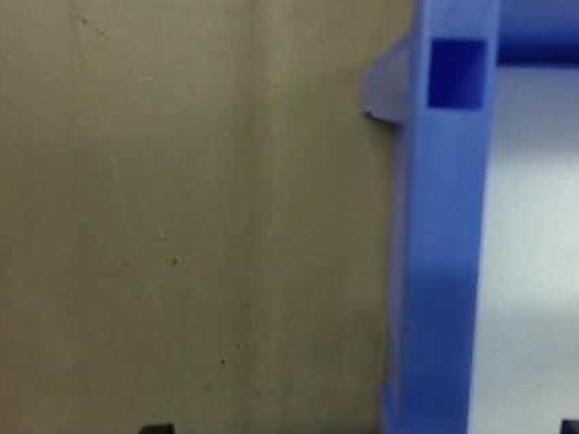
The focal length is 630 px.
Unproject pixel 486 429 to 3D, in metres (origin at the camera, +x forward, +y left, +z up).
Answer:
(0.241, -0.077, -0.083)

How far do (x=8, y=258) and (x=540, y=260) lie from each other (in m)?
0.202

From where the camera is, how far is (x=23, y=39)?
23.1cm

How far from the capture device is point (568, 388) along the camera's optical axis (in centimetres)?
23.7

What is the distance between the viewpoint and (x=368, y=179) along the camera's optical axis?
0.233 metres

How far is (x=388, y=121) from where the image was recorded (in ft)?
0.746

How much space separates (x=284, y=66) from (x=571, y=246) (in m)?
0.125

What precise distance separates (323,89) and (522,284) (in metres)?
0.104

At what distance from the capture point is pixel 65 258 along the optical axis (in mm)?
244

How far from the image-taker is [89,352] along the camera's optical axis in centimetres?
25.0

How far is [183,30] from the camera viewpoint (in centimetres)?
22.7

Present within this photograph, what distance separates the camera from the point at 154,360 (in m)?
0.249

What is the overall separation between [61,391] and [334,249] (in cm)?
12.2

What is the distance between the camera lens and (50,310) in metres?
0.248

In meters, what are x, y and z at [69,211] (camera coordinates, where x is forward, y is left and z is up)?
(0.241, 0.083, 0.002)

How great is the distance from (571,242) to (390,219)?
0.068 metres

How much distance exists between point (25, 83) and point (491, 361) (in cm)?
20.3

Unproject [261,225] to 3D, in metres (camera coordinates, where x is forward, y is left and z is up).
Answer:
(0.238, 0.010, -0.003)
